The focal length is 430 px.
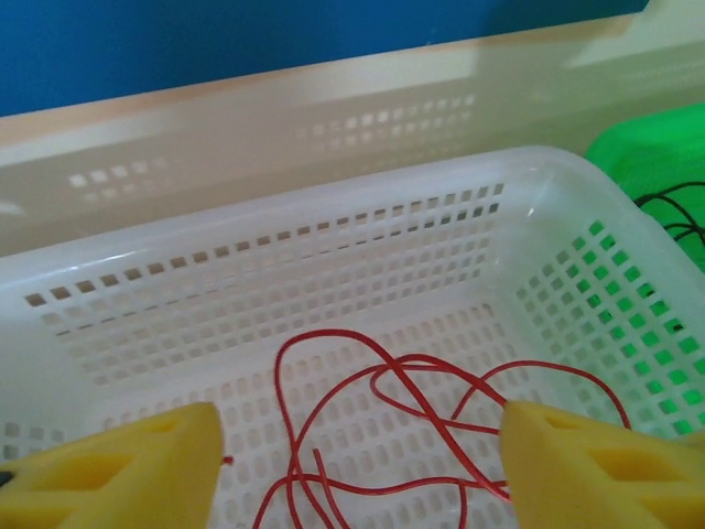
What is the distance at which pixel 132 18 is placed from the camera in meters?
0.184

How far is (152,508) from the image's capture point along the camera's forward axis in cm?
6.6

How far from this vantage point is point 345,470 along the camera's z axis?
238mm

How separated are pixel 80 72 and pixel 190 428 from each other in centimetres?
18.8

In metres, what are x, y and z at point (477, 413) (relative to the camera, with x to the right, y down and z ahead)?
(0.074, 0.090, 0.259)

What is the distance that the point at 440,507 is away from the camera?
0.231 m

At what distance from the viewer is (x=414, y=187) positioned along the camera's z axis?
228mm

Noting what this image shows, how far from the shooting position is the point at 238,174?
27.8 cm

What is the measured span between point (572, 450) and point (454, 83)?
262 mm

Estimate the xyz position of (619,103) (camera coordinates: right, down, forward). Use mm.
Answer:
(230, -138, 369)

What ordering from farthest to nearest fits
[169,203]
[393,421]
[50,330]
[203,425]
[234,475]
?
1. [169,203]
2. [393,421]
3. [234,475]
4. [50,330]
5. [203,425]

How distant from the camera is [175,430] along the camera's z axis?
7.8 centimetres

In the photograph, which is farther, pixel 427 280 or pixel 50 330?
pixel 427 280

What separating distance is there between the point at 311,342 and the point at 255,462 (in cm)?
7.5

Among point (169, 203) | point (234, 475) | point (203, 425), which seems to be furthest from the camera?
point (169, 203)

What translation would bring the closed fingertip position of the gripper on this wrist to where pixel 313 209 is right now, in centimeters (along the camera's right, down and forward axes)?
(-2.1, -6.2, 12.2)

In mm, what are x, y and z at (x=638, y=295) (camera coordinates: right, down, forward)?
(145, 16, 218)

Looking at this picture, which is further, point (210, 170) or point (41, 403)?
point (210, 170)

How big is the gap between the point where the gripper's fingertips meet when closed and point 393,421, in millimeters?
171

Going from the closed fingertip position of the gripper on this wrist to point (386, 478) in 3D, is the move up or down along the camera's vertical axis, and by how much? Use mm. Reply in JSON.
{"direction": "down", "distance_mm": 83}

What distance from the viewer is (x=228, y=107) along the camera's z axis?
0.237m

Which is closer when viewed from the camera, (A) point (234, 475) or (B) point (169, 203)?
(A) point (234, 475)

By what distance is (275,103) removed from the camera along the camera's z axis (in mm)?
246

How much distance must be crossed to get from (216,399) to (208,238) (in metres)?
0.104

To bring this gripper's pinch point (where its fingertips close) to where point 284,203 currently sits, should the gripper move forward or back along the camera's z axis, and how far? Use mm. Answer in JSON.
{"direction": "forward", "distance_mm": 118}

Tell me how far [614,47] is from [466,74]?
124mm

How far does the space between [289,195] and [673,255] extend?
0.191 metres
